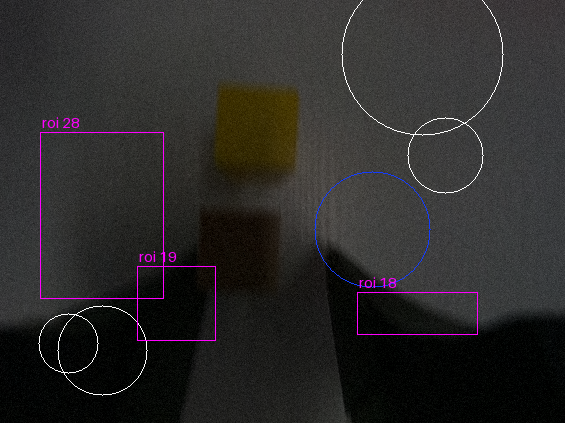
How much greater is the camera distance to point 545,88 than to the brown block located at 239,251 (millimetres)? roughly 63 millimetres
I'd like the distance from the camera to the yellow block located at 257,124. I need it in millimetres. roughly 103 millimetres
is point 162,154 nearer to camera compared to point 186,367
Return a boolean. false
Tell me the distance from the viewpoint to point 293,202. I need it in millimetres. roughly 155 millimetres
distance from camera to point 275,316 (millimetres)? roughly 154 millimetres
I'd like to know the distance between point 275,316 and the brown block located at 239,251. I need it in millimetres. roughly 63 millimetres
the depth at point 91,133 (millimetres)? roughly 146 millimetres
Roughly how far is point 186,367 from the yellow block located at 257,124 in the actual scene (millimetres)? roughly 81 millimetres
